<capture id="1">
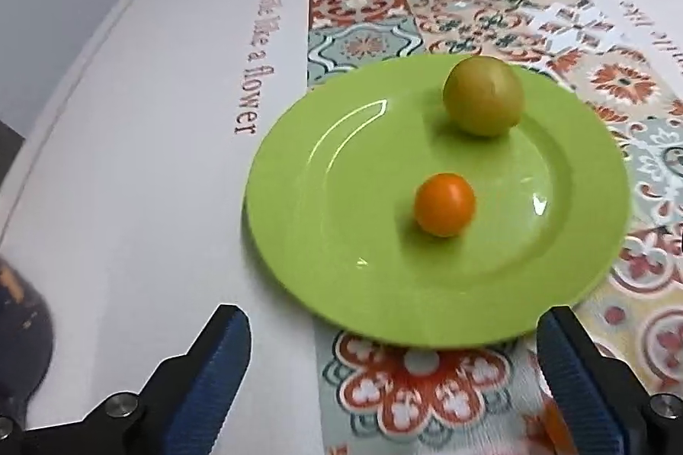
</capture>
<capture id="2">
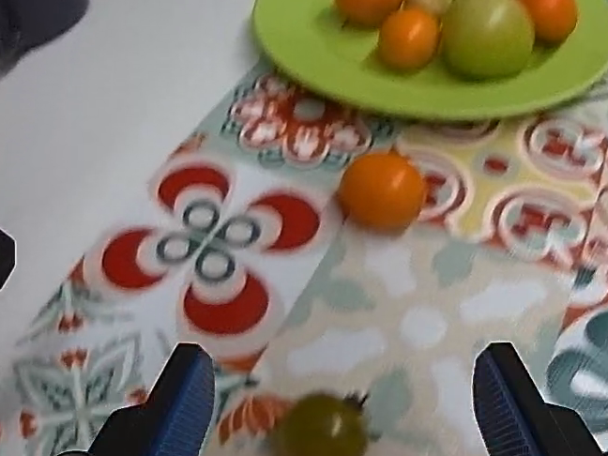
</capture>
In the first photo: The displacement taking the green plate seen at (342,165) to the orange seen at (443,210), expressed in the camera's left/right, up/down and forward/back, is 56 mm to the right, 25 mm down and 54 mm back.
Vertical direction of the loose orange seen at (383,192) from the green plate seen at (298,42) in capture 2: down
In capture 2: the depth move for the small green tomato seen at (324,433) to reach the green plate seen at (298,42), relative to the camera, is farther
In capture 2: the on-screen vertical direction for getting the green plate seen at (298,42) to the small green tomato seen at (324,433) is down
